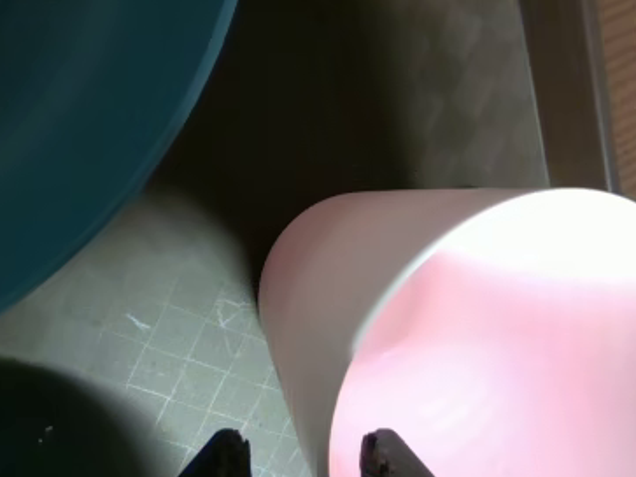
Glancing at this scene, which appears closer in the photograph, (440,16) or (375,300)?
(375,300)

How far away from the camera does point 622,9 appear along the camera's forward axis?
190mm

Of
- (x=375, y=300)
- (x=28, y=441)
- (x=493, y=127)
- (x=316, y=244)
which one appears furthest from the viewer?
(x=493, y=127)

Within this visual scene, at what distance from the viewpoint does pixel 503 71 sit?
6.96 inches

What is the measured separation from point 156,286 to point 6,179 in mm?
49

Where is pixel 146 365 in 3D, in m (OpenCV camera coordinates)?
(-0.048, 0.035, 0.156)

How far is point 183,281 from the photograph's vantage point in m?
0.155

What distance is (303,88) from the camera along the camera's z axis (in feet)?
0.516

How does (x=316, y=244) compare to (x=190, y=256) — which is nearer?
(x=316, y=244)

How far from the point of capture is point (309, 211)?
0.157m

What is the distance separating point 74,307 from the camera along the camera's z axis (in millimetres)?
147

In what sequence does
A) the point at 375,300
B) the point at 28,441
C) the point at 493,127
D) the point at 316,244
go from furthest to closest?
the point at 493,127 > the point at 28,441 > the point at 316,244 > the point at 375,300

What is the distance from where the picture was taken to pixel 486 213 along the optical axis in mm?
82

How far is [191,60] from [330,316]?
5.0cm

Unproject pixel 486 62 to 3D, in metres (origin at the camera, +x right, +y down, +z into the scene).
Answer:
(0.050, -0.053, 0.174)

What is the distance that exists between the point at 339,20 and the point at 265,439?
0.124 m

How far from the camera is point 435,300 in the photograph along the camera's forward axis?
0.162 metres

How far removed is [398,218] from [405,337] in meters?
0.073

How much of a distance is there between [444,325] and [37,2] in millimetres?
131

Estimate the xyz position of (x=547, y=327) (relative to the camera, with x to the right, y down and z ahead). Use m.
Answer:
(0.053, 0.020, 0.132)

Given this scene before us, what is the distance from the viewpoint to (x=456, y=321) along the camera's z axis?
0.520ft

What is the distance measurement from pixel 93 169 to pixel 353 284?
54 millimetres

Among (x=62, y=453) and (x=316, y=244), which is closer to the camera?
(x=316, y=244)
